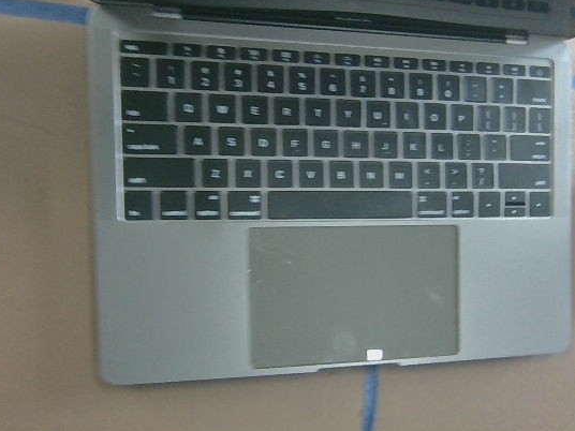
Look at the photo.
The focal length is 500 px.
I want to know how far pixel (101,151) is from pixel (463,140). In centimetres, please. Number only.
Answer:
22.3
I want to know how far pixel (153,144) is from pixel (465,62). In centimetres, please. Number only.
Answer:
20.2
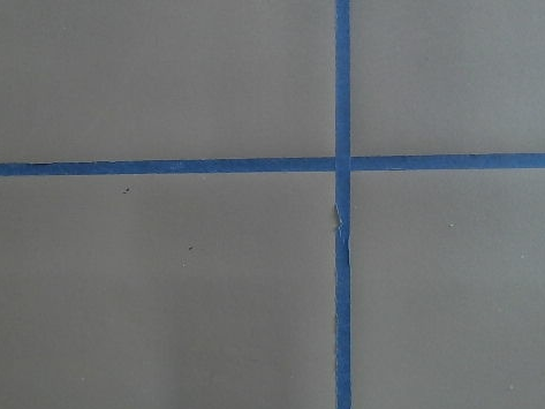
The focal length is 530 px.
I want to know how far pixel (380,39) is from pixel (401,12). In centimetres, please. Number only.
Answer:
2.4
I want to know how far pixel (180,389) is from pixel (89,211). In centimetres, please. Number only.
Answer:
14.7
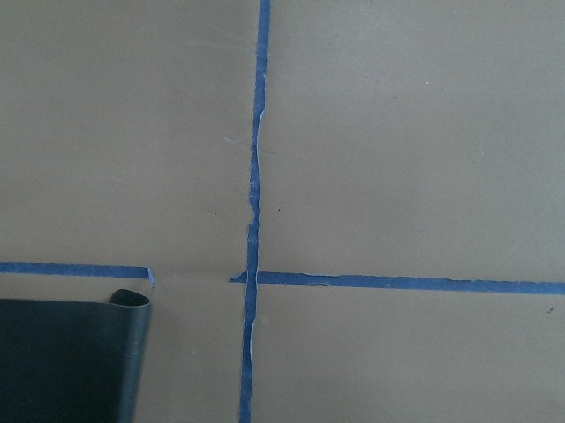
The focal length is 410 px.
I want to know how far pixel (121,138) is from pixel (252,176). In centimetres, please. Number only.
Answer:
12.2
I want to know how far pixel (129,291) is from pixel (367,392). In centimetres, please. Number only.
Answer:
21.7
